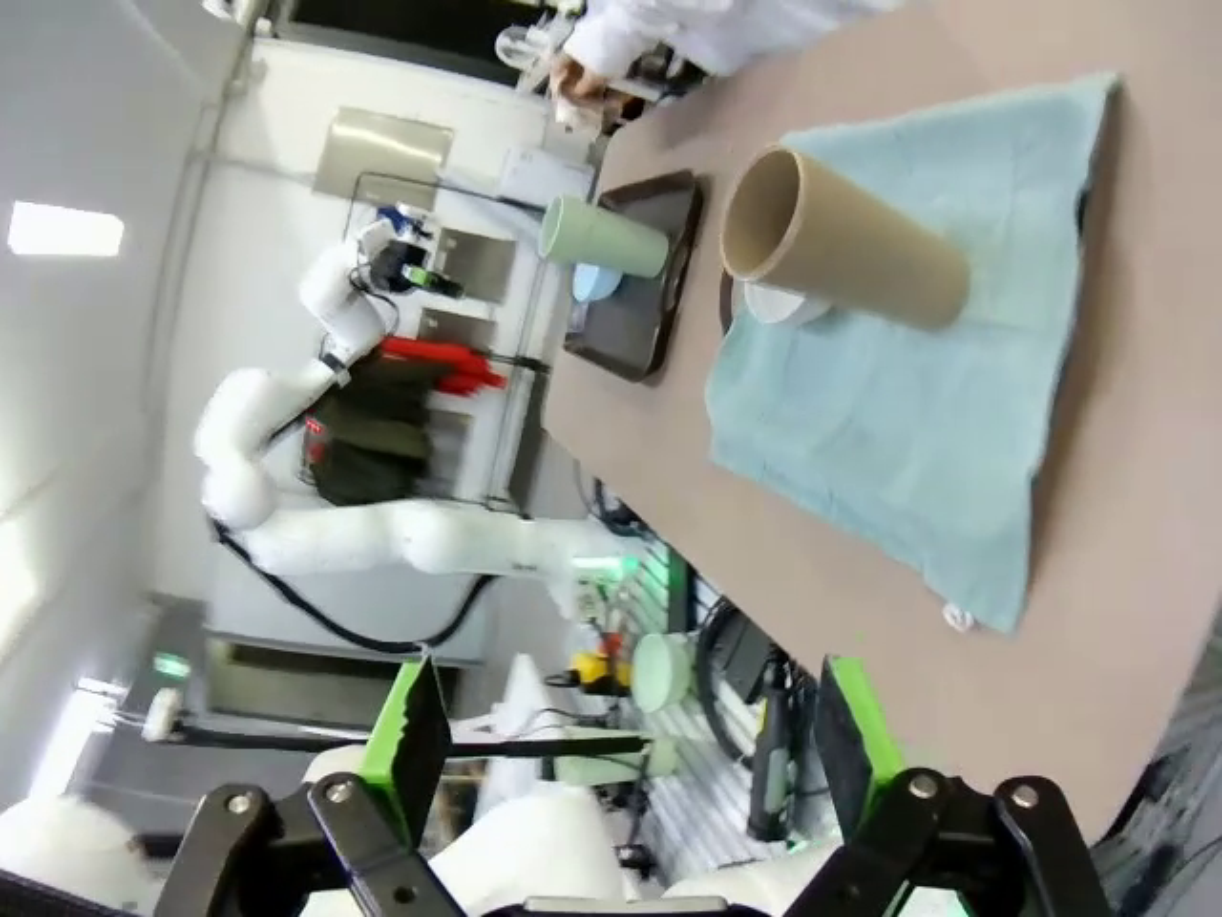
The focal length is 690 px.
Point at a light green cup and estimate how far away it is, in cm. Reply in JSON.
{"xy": [583, 234], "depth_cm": 82.5}
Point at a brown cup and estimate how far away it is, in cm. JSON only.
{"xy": [804, 230], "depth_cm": 35.4}
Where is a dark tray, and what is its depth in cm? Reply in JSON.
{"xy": [617, 333], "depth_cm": 100.6}
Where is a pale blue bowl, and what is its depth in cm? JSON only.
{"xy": [592, 291], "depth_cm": 100.4}
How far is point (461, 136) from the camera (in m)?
3.814
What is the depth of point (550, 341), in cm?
450.0
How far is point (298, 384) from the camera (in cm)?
107.8
